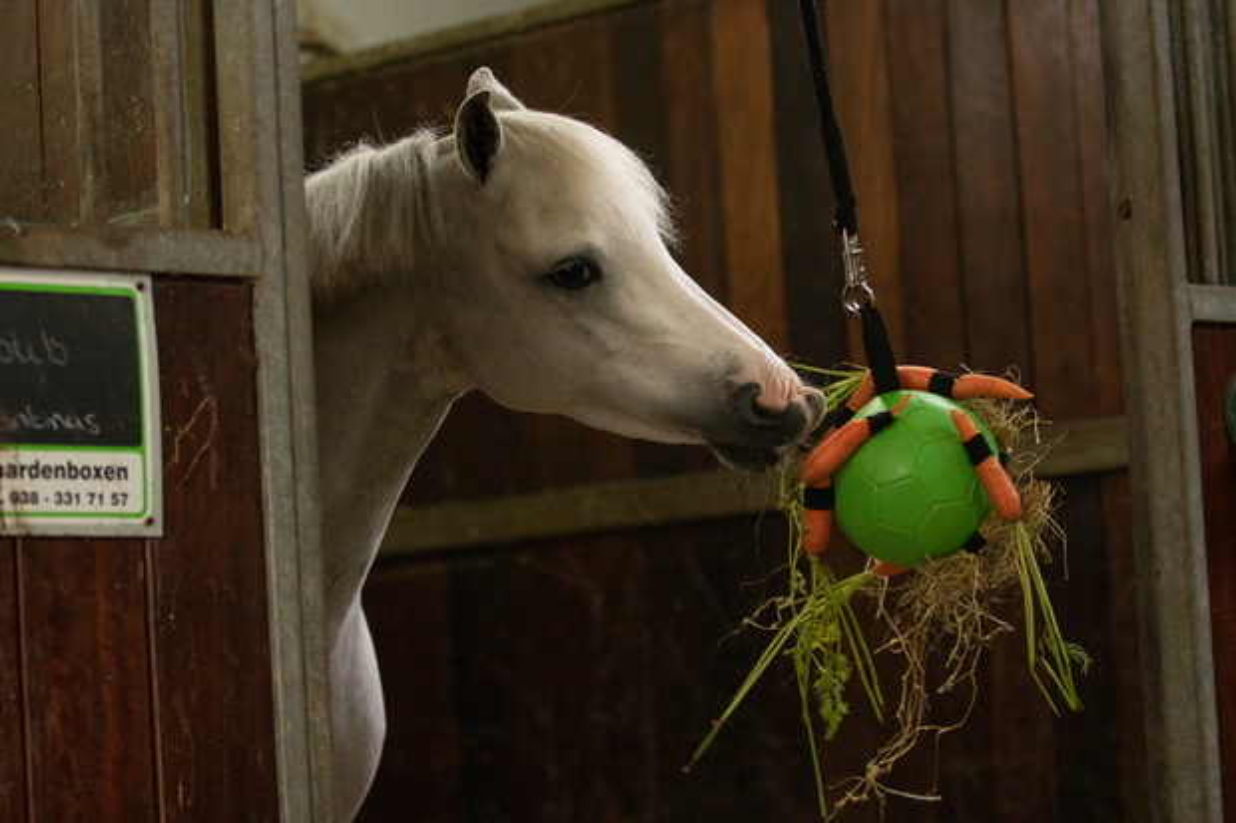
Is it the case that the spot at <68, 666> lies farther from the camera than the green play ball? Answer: No.
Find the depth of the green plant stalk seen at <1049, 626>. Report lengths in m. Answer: 2.07 meters.
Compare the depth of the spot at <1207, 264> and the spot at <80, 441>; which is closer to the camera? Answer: The spot at <80, 441>.
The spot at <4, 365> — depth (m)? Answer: 1.70 meters.
